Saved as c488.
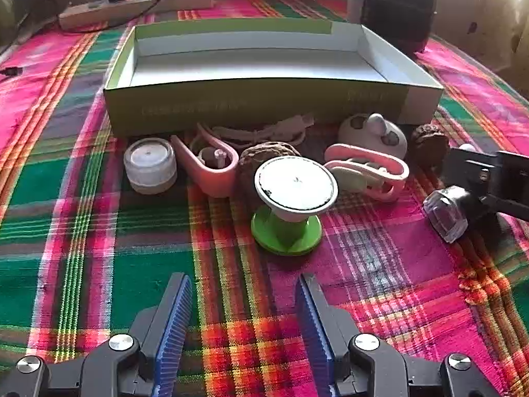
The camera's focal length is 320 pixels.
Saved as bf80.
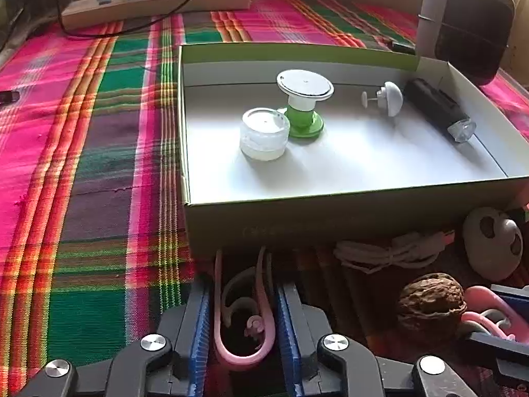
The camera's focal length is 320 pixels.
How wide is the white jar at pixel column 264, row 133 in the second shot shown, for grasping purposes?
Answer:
2.6 cm
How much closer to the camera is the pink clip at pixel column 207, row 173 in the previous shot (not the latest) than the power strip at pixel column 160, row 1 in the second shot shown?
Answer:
18.6 cm
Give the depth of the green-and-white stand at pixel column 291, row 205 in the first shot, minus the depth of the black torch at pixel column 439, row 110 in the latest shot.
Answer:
-8.7 cm
